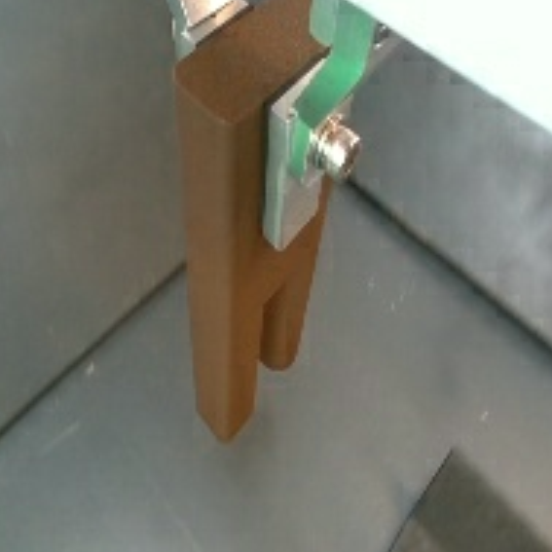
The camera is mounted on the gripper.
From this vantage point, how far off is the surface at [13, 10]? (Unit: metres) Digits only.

0.273

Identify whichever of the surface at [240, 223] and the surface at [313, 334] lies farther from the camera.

surface at [313, 334]

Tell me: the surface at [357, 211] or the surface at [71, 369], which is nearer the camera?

surface at [71, 369]

